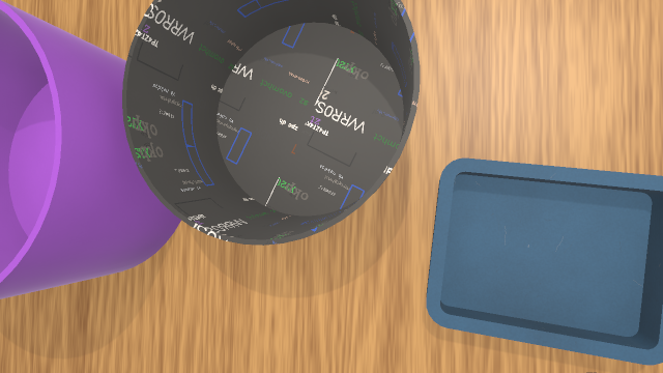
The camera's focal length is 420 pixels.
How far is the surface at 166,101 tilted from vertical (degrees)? 7
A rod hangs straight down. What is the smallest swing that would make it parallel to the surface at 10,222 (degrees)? 1
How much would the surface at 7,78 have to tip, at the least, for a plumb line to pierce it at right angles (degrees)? 89
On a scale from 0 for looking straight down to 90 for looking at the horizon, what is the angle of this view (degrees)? 14
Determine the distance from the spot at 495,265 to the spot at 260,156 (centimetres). 11
